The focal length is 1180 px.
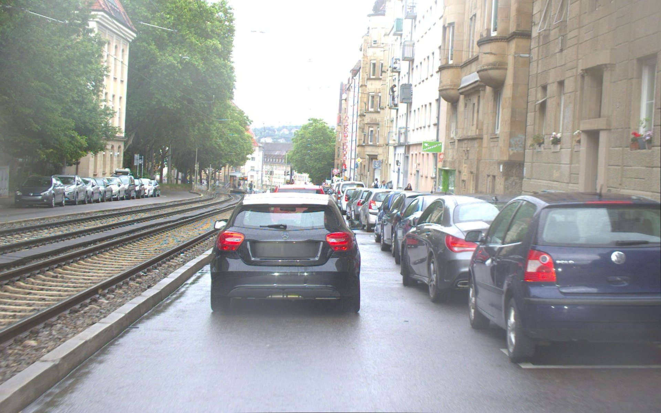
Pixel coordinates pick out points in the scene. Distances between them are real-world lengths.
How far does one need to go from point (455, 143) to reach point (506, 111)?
13.9 metres

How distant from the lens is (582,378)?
31.3ft

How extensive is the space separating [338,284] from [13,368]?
4.50 m

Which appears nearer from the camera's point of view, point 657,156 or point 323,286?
point 323,286

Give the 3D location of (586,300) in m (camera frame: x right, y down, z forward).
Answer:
(2.11, 0.80, 9.64)

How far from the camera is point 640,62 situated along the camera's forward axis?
24087 millimetres

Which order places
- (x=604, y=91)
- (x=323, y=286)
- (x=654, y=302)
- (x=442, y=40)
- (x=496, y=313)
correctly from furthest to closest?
1. (x=442, y=40)
2. (x=604, y=91)
3. (x=323, y=286)
4. (x=496, y=313)
5. (x=654, y=302)

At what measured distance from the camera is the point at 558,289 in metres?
9.67

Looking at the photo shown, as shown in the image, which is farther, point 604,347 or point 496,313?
point 496,313

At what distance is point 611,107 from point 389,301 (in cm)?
1302

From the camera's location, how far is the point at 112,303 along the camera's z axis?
48.0ft

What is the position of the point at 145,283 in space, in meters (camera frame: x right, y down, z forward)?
(-2.70, 1.19, 17.37)

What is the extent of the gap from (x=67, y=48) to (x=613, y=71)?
36357 mm

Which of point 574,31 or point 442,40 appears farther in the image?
point 442,40

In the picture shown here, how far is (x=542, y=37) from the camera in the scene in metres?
34.6

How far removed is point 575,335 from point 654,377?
2.35ft

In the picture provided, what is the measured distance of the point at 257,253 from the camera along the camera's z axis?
1322 centimetres

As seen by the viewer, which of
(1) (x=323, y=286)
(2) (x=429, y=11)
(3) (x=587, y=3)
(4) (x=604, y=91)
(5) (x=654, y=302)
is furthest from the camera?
(2) (x=429, y=11)

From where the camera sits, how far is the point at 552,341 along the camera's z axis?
31.9 ft

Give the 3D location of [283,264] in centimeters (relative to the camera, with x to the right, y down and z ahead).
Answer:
(-50, 69, 1313)

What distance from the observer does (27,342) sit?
10902 mm

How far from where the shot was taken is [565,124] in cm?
3133

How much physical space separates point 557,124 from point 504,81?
27.3 feet
